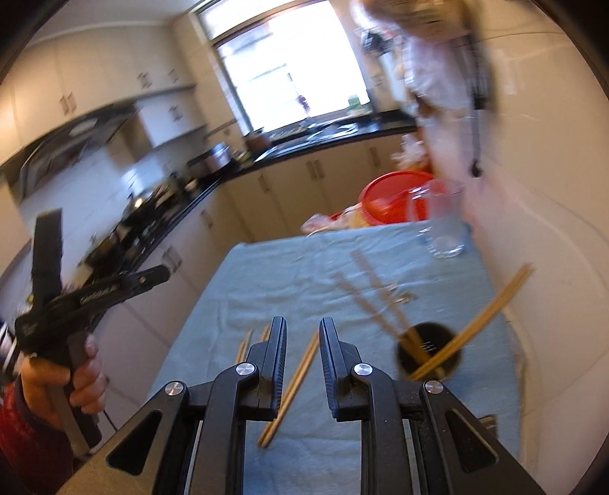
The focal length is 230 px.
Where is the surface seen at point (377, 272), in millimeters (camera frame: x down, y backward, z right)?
(17, -470, 164)

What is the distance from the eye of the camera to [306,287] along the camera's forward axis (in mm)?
510

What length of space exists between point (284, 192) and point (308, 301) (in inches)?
50.38

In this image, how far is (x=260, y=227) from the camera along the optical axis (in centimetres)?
186.9

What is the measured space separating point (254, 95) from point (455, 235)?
2081mm

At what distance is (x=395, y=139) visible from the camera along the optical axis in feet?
3.845

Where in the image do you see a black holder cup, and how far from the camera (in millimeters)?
[431,348], 251 millimeters

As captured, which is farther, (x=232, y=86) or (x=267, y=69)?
(x=232, y=86)

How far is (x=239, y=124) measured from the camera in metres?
1.800

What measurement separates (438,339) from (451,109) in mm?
556

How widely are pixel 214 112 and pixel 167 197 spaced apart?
35.55 inches

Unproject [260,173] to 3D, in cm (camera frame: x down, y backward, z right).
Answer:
(-63.5, -153.5, -26.9)

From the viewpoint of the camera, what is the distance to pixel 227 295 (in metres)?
0.580

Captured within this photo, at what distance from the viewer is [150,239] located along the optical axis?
1.111m

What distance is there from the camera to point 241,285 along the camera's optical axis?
59.3 centimetres

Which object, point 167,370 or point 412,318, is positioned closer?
point 412,318

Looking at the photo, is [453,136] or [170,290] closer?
[453,136]

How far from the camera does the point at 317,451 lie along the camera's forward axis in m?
0.247
